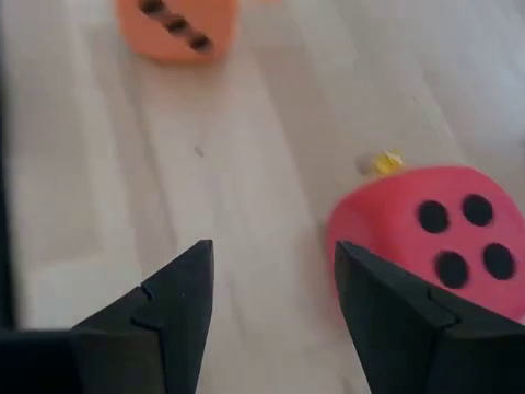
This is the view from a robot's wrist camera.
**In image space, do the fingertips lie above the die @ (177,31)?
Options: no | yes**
no

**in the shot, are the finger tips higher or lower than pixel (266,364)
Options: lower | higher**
higher

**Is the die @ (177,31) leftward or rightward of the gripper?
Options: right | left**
left

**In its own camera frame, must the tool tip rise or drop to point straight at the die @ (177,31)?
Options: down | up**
up

